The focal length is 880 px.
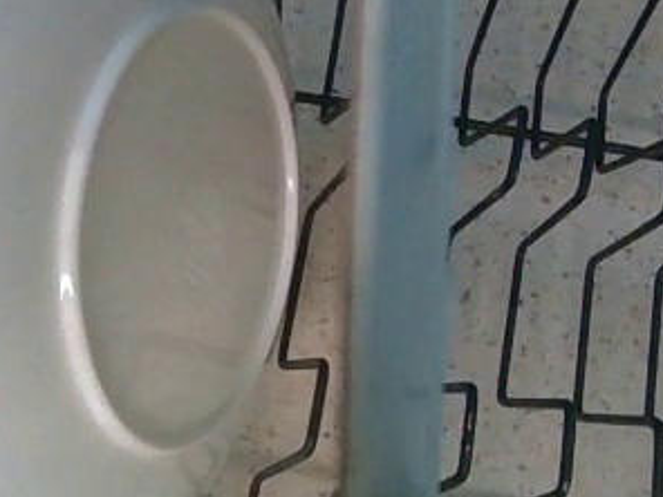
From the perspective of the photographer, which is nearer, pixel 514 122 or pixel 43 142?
pixel 43 142

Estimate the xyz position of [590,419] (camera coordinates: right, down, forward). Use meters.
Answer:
(0.092, 0.061, 0.322)

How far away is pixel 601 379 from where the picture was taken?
0.327 meters

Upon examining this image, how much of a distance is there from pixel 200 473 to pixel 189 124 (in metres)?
0.096

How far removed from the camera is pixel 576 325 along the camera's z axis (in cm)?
33.0

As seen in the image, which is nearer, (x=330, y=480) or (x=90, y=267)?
(x=90, y=267)

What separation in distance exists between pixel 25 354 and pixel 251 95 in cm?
10.1

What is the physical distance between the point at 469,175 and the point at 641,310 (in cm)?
8.1

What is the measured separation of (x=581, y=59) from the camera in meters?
0.354

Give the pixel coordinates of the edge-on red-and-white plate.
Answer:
[397,122]

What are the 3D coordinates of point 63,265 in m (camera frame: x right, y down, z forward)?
(-0.052, 0.003, 0.169)

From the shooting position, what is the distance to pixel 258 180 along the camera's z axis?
0.816ft

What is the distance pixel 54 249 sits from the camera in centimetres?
16.8

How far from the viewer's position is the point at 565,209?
13.15 inches

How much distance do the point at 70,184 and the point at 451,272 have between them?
0.187 m

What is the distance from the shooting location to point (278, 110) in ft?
0.836

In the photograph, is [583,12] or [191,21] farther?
[583,12]

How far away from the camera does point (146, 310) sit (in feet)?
0.643
